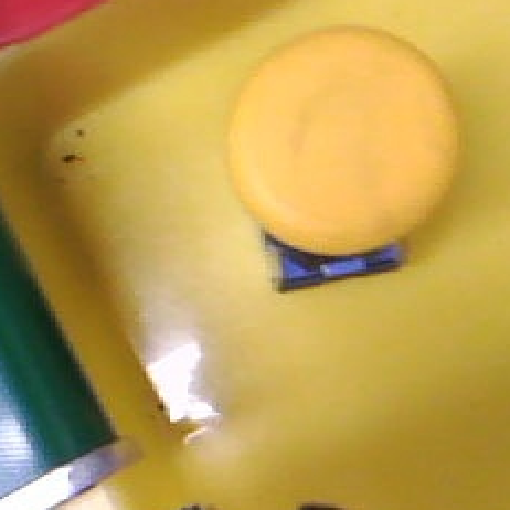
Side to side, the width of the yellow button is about 37 millimeters.
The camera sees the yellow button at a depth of 178 millimeters.
